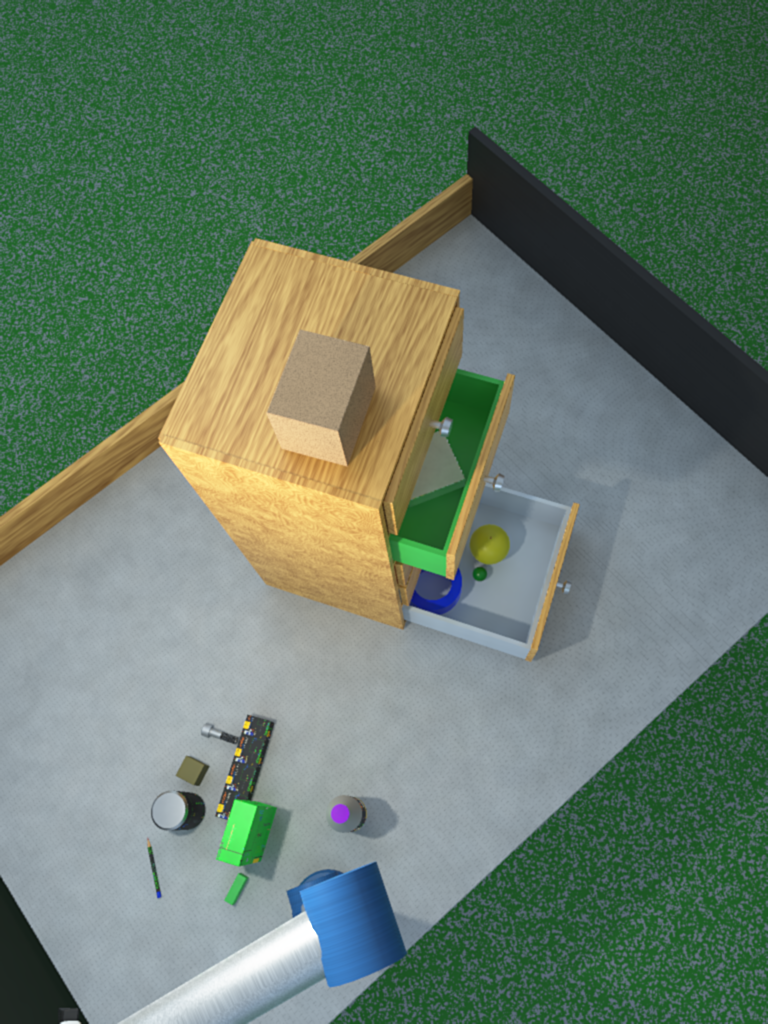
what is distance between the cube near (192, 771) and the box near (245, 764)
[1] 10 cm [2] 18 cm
1
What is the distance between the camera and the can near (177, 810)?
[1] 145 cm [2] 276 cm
1
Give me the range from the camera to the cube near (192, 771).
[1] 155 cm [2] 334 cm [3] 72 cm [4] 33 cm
1
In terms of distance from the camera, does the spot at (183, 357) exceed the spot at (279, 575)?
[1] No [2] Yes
2
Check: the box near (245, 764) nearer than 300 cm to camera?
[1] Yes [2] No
1
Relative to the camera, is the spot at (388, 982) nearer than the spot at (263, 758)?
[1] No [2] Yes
1
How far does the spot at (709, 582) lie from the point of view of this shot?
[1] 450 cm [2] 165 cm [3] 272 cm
2
